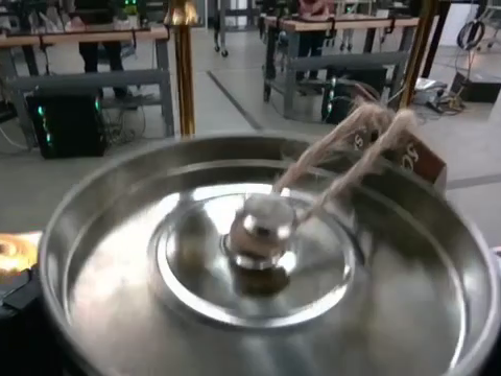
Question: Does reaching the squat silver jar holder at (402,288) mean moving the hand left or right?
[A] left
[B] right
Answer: [B] right

